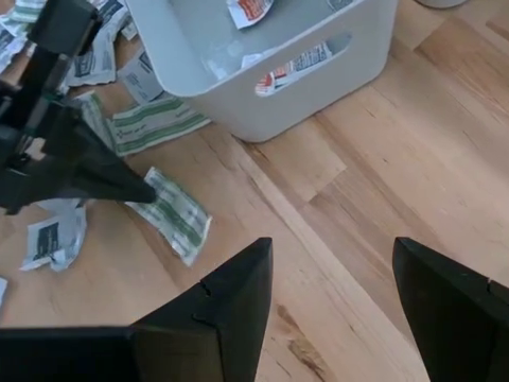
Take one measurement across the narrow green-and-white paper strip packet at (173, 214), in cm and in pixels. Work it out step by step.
Physical span ≈ 3.2 cm
Opposite edges: (158, 230), (190, 197)
Span in the image = √((190 − 158)² + (230 − 197)²) = 46 px
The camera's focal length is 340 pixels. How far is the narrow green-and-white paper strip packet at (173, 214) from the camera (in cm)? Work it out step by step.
Depth = focal length × physical span ÷ span in the image = 340 × 3.2 ÷ 46 = 23.7 cm
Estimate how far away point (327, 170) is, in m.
0.226
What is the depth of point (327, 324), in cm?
20.2
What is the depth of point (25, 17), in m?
0.328
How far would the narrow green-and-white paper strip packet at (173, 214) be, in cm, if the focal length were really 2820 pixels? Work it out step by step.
Depth = focal length × physical span ÷ span in the image = 2820 × 3.2 ÷ 46 = 196.2 cm
